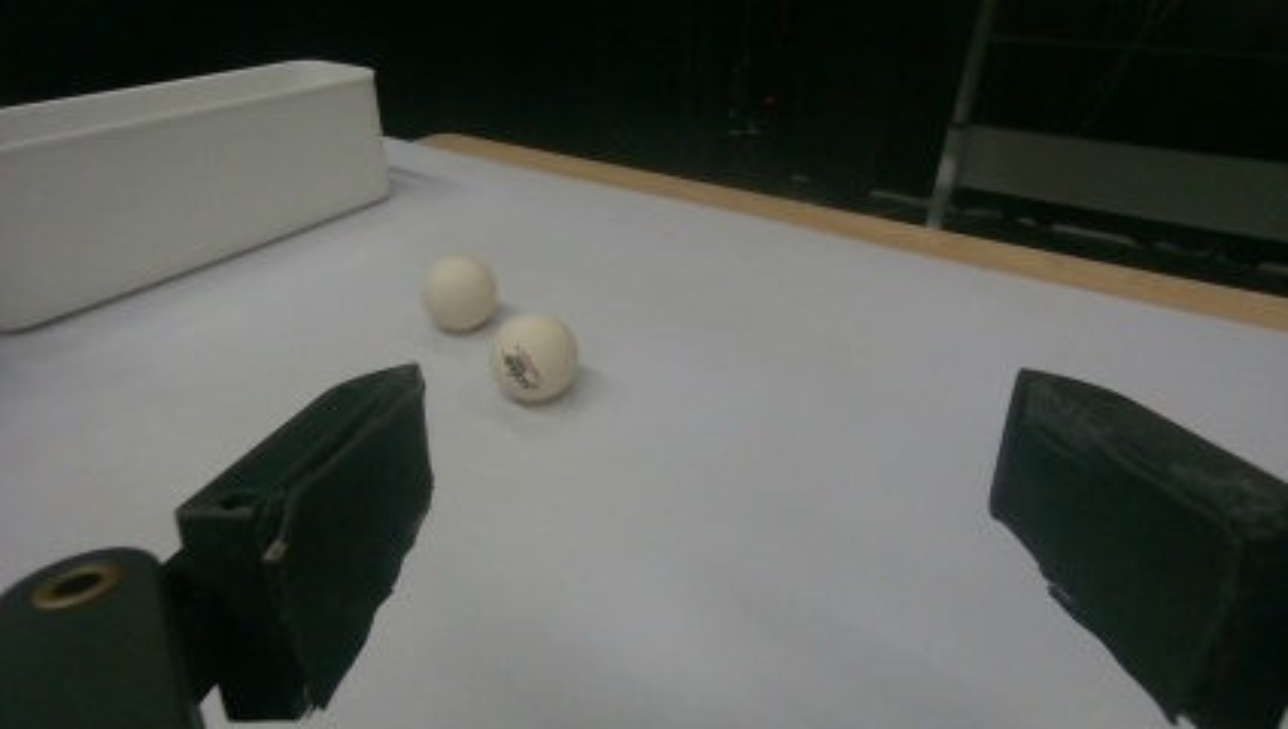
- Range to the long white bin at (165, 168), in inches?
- Maybe 15.1 in.
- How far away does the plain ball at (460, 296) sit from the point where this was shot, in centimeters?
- Around 33.8 cm.
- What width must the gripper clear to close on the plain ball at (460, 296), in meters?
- About 0.038 m across.
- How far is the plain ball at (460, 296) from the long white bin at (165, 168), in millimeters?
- About 208 mm, straight-line.
